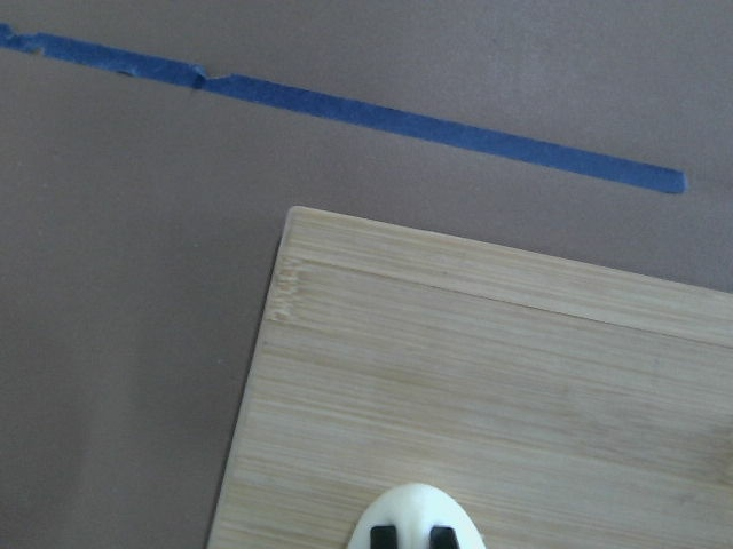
Depth comparison of the spot at x=448, y=128 and the spot at x=361, y=332: the farther is the spot at x=448, y=128.
Measured from the camera, the spot at x=487, y=353 is 7.2 inches away.
The depth of the spot at x=135, y=444 is 7.5 inches.
The spot at x=143, y=199 sits 8.0 inches from the camera.
The range from the camera to the spot at x=250, y=373 is 7.2 inches.
The spot at x=455, y=185 lies at roughly 8.2 inches from the camera.
